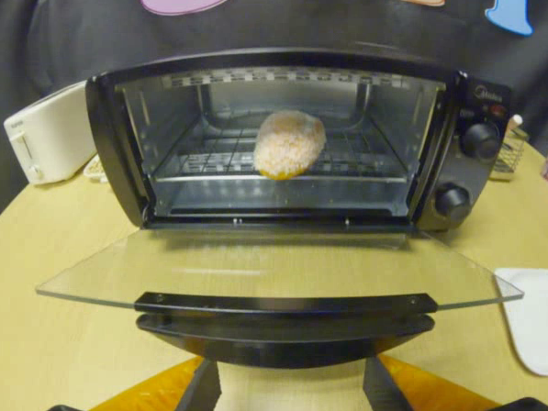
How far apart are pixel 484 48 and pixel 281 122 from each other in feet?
2.25

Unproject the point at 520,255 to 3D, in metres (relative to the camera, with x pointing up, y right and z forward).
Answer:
(-0.058, 0.296, 0.268)

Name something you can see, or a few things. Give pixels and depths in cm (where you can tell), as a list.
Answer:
- white toaster [50,135]
- black toaster oven [473,98]: 17.7 cm
- wire basket [509,155]

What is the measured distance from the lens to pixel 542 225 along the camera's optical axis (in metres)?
0.31

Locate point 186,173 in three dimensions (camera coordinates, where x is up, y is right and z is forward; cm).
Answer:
(3.6, -8.3, 27.8)

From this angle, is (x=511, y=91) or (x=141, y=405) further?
(x=511, y=91)

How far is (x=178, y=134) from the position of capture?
311 mm

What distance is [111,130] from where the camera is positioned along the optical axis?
8.14 inches

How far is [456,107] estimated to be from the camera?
18.6 centimetres

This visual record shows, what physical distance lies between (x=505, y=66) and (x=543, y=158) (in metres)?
0.29

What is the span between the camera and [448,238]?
29.4cm

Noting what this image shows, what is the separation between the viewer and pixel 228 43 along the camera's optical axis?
0.59 meters

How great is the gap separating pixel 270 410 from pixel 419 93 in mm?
306

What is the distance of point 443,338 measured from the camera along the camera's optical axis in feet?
0.64

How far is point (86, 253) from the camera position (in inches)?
11.37

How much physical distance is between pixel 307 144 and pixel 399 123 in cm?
12.2

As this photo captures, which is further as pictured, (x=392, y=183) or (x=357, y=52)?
(x=392, y=183)

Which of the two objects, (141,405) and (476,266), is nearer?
(141,405)
